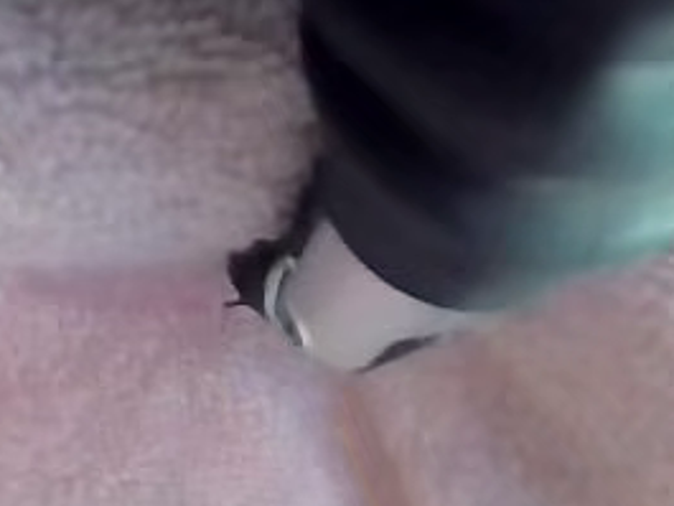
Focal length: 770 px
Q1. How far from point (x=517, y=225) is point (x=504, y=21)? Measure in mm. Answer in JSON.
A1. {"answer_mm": 30}

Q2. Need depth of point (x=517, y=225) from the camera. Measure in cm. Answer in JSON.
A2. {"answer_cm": 9.7}

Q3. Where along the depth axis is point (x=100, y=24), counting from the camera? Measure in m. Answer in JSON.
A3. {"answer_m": 0.119}

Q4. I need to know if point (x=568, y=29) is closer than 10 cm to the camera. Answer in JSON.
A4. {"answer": true}

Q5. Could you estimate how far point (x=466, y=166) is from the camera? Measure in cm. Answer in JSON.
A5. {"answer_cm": 9.2}

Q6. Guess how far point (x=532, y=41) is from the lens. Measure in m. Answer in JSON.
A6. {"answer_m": 0.074}

